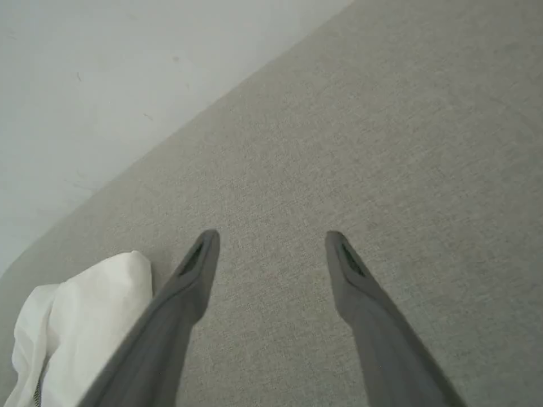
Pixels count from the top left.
In this image, the depth of the point at x=45, y=34 is roughly 42.8 centimetres.
Along the camera's viewing axis, the point at x=473, y=286 is 14.7 centimetres out.
The point at x=99, y=141 appears at a camera distance of 58.5 centimetres.
In this image, the depth of the point at x=259, y=190 is roughly 25.4 centimetres.
Measured in 3D, the distance from the point at x=63, y=347 to the point at x=175, y=339 is 24.2 centimetres.
The depth of the point at x=278, y=47 is 51.6 centimetres.
